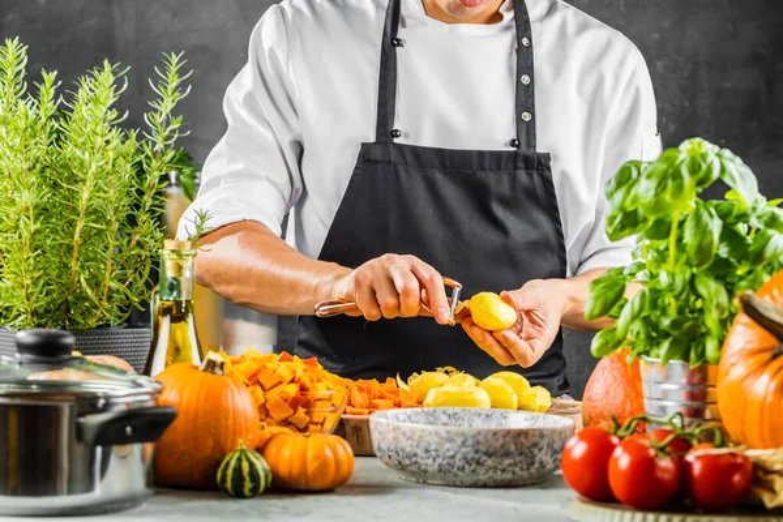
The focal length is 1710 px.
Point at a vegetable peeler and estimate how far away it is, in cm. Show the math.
Location: (354, 307)
Edges: (316, 309), (458, 298)
Size in pixels = √((458 - 316)² + (309 - 298)²) = 142 px
True size ≈ 17.2 cm
Distance = focal length × true size / size in pixels = 1710 × 17.2 / 142 = 207.1 cm
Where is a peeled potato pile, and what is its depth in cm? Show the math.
Location: (475, 390)
Edges: (398, 383), (551, 397)
Size in pixels = √((551 - 398)² + (397 - 383)²) = 154 px
True size ≈ 16.9 cm
Distance = focal length × true size / size in pixels = 1710 × 16.9 / 154 = 187.7 cm
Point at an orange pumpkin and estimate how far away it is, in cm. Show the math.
Location: (202, 423)
Edges: (184, 487), (219, 356)
Size in pixels = √((219 - 184)² + (487 - 356)²) = 136 px
True size ≈ 12.7 cm
Distance = focal length × true size / size in pixels = 1710 × 12.7 / 136 = 159.7 cm
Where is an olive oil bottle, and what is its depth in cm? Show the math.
Location: (174, 311)
Edges: (171, 363), (178, 242)
Size in pixels = √((178 - 171)² + (363 - 242)²) = 121 px
True size ≈ 12.2 cm
Distance = focal length × true size / size in pixels = 1710 × 12.2 / 121 = 172.4 cm
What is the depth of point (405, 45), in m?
2.626
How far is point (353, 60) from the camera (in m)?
2.612
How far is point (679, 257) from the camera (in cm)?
156.0
